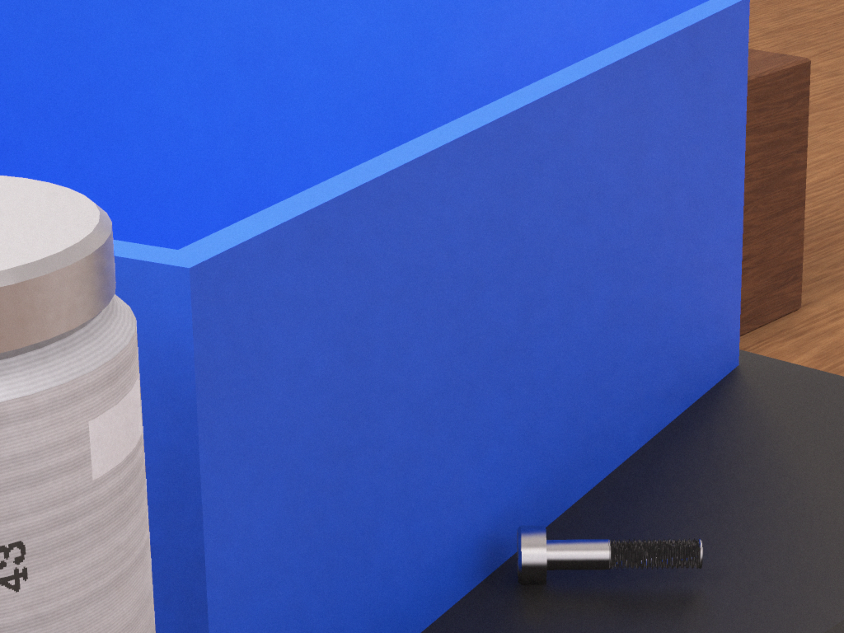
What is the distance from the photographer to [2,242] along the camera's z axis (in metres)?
0.377

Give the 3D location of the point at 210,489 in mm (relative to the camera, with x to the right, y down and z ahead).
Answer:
(-43, 35, 462)

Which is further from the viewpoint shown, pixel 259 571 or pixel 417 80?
pixel 417 80

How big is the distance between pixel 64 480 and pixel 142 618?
4.0cm

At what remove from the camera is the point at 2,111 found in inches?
32.99

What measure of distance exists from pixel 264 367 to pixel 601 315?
0.568 feet

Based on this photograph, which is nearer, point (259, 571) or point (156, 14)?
point (259, 571)

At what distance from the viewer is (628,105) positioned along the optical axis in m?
0.621

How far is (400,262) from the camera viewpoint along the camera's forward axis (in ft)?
1.703

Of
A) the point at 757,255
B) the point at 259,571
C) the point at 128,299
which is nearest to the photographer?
the point at 128,299

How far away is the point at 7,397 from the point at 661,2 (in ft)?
1.236

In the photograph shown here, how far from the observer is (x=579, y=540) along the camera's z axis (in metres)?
0.578

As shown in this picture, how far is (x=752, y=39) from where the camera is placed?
15.750 feet

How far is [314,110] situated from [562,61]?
9.7cm

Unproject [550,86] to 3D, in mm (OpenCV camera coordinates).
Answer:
(33, -59, 583)

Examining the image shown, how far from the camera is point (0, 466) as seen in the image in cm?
36.6

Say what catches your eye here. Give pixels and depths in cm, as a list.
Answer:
- bolt [597, 554]: 57.4 cm

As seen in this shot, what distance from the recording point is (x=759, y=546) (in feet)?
1.965
